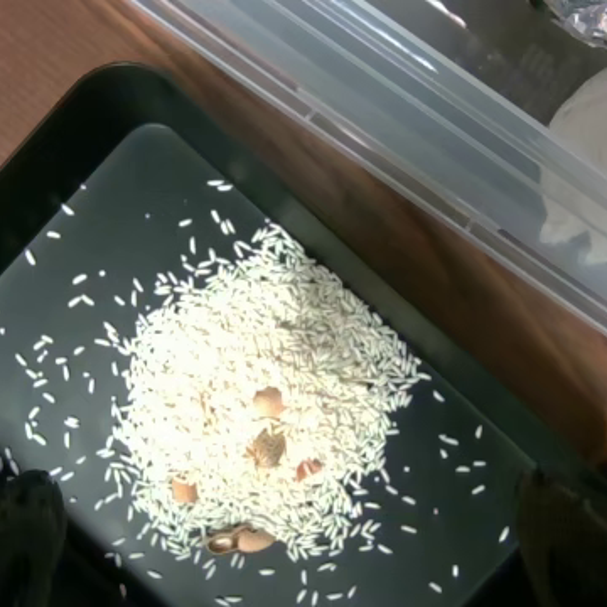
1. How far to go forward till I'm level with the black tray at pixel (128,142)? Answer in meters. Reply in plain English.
Ignoring sideways offset, the black tray at pixel (128,142) is ahead of the fingertips along the gripper's axis by 0.175 meters.
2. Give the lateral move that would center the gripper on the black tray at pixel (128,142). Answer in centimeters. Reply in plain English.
The lateral move that lines the hand up with the black tray at pixel (128,142) is 6.7 centimeters to the left.
